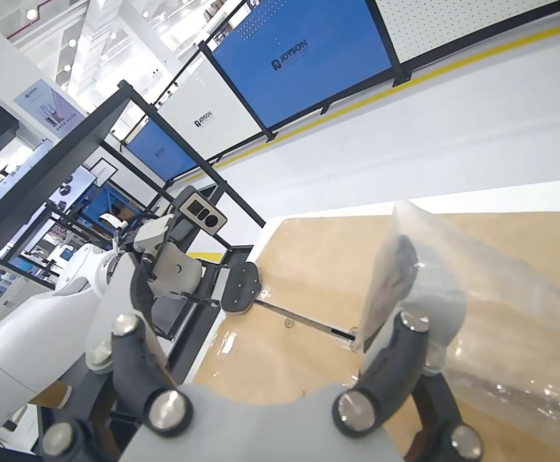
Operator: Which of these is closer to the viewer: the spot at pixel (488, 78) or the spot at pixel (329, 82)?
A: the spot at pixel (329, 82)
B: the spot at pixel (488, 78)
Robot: B
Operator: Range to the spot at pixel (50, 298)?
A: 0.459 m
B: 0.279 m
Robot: B
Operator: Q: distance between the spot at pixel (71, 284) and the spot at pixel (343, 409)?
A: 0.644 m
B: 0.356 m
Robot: B
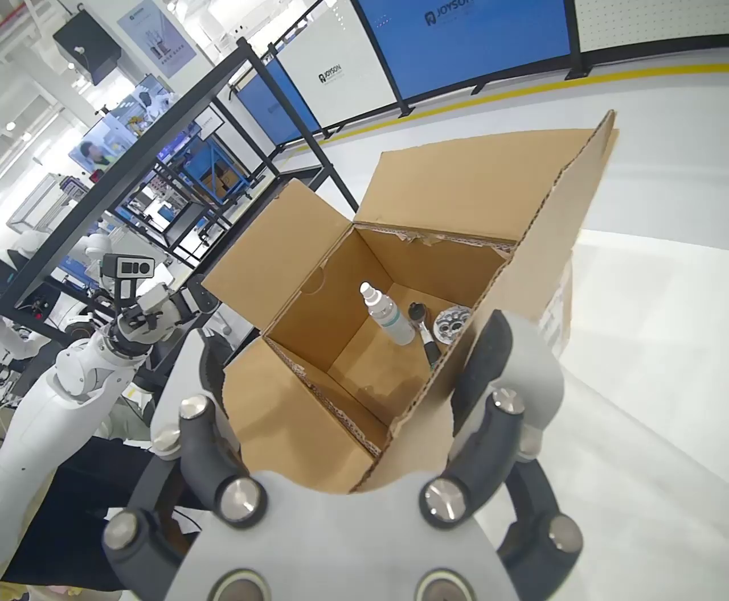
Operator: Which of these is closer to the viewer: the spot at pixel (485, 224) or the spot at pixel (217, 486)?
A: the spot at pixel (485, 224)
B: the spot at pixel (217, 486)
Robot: B
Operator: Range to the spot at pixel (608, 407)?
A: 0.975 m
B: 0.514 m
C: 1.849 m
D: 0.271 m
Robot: D
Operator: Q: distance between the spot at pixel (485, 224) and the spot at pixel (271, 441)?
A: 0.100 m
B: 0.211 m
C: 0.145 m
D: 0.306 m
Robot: D
